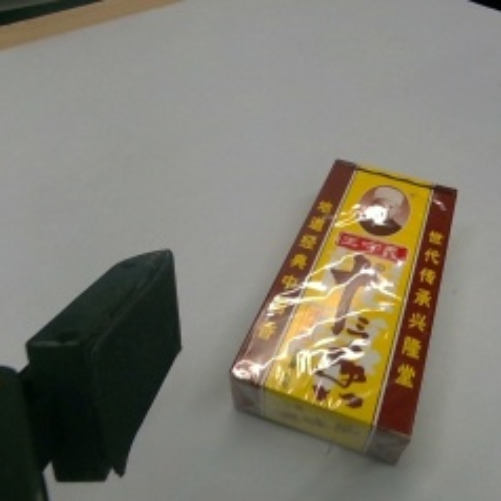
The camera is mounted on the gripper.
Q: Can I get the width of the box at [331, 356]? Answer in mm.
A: Edge to edge, the box at [331, 356] spans 57 mm.
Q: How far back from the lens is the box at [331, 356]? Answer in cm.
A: The z-distance from the camera to the box at [331, 356] is 14.7 cm.
